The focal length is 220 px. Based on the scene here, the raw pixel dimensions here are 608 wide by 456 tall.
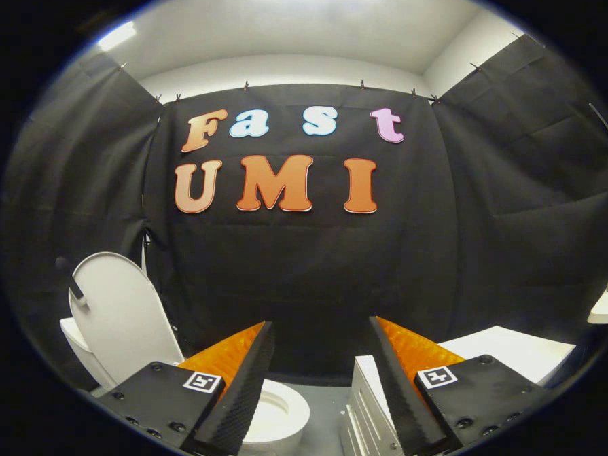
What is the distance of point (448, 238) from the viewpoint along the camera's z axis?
997 millimetres

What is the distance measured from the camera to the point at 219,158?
1099mm

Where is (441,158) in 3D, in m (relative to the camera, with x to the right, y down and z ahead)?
(0.759, -0.462, 1.023)

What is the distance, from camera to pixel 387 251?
3.314 ft

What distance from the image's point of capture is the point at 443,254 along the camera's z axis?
3.259 feet

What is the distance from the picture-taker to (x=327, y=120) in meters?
1.068

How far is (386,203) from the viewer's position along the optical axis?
1020 mm

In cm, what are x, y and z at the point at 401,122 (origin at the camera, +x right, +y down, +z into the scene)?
(53.4, -69.3, 104.5)

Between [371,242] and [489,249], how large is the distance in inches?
25.28

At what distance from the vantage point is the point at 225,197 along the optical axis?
1078 mm

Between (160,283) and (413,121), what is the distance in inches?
73.23

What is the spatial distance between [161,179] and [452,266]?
173.3 cm

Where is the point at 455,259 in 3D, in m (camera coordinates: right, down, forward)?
(0.810, 0.190, 0.988)

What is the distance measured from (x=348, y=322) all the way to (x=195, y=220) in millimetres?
993

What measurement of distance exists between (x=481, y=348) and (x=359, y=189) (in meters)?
0.921

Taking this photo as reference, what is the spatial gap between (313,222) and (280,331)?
663 millimetres

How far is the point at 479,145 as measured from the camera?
84.6 centimetres

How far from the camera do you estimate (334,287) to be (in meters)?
1.014
